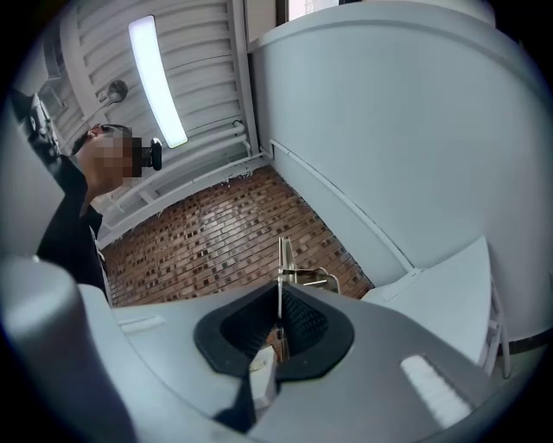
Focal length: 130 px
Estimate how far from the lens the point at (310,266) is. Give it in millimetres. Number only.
916

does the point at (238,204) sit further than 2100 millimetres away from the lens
no

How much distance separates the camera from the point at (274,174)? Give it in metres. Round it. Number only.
1.52

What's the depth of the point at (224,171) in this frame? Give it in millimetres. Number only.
1576

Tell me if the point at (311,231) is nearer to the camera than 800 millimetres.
no

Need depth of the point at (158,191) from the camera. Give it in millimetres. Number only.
1463

